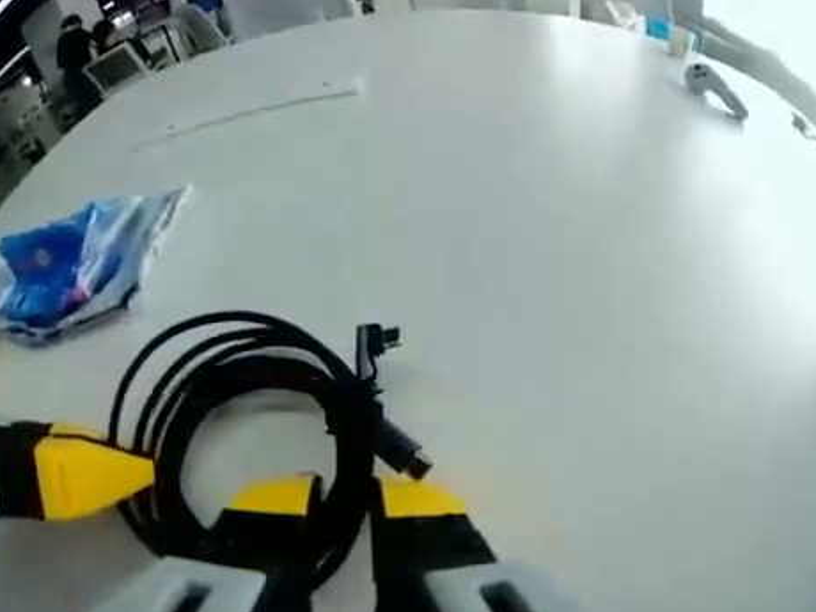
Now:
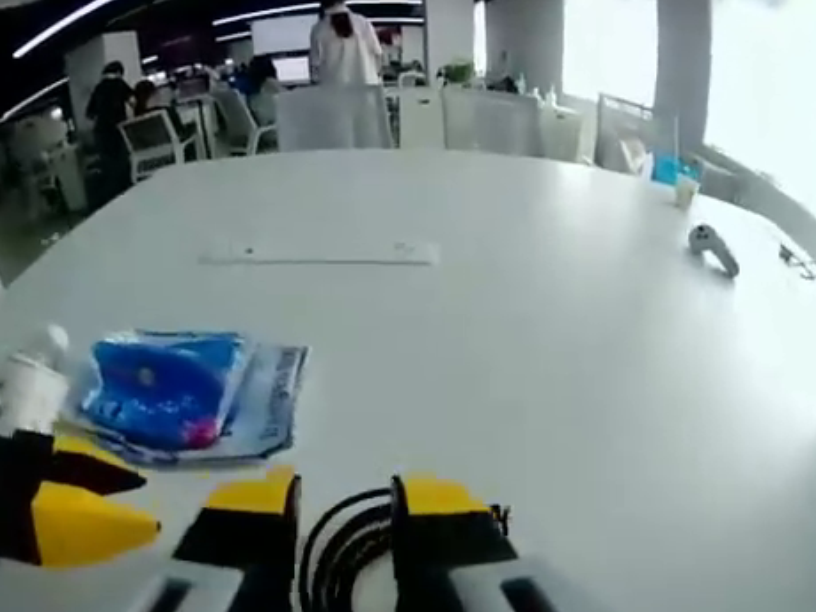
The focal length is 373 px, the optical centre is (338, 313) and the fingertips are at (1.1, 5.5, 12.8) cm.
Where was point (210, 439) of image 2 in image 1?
[80, 299]
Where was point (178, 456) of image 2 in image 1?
[59, 327]
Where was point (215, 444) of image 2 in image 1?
[86, 304]
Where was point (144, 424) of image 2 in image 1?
[38, 305]
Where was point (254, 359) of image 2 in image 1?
[138, 212]
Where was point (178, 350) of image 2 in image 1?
[64, 222]
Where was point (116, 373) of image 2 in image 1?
[22, 265]
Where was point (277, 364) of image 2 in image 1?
[156, 210]
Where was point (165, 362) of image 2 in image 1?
[55, 238]
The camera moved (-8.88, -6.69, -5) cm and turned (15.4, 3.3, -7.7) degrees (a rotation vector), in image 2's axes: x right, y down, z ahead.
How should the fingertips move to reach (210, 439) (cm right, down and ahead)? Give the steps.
Match in image 1: (80, 299)
Lens distortion: too large to triangulate
Depth ≈ 23.6 cm
Right of the camera ≈ -8.9 cm
Down from the camera ≈ 8.7 cm
From the fingertips = (right, down, depth) − fingertips = (-8.9, 8.7, 23.6) − (1.1, 5.5, 12.8) = (-10.0, 3.2, 10.8) cm
If I closed now, would that point be between the fingertips? no
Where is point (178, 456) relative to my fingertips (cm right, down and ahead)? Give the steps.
Match in image 1: (59, 327)
Lens distortion: too large to triangulate
Depth ≈ 23.3 cm
Right of the camera ≈ -11.4 cm
Down from the camera ≈ 10.2 cm
From the fingertips = (right, down, depth) − fingertips = (-11.4, 10.2, 23.3) − (1.1, 5.5, 12.8) = (-12.5, 4.7, 10.5) cm
If I closed now, would that point be between the fingertips? no
